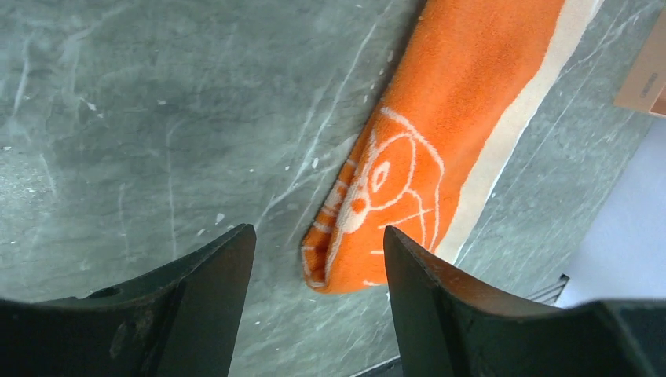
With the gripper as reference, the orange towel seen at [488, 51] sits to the right.
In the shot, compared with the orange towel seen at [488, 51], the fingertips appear lower.
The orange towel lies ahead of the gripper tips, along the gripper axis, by 14 centimetres.
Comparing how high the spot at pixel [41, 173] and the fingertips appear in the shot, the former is higher.
